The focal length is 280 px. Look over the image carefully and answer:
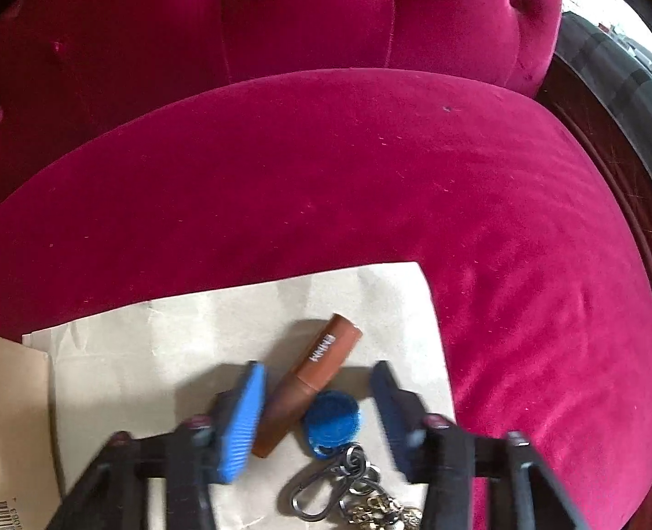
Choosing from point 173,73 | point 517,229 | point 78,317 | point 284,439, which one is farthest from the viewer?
point 173,73

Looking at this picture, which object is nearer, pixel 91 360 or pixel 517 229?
pixel 91 360

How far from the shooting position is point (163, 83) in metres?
0.224

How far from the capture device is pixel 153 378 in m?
0.119

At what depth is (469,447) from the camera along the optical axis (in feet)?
0.194

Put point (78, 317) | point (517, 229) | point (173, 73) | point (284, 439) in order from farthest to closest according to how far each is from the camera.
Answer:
point (173, 73) > point (517, 229) > point (78, 317) > point (284, 439)

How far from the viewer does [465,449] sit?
0.192ft

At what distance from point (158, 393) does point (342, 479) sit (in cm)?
10.1

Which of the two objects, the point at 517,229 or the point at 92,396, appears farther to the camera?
the point at 517,229

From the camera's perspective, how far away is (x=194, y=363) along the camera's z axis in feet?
0.406

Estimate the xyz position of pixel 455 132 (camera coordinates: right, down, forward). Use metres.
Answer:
(0.110, -0.116, 0.205)

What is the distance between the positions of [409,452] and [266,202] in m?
0.150

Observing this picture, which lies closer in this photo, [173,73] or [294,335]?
[294,335]

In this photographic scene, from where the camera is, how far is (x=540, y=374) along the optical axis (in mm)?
123

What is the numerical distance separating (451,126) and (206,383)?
26.0 centimetres

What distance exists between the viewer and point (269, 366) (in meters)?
0.125

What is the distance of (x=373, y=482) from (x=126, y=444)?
10.5cm

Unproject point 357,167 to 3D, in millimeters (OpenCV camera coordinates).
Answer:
(21, -65, 181)

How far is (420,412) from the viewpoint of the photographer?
0.262ft

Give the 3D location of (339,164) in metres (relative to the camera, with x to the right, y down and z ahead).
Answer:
(0.009, -0.068, 0.182)

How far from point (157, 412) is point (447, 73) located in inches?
16.99

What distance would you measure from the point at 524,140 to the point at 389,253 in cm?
21.5

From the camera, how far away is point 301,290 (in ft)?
0.465
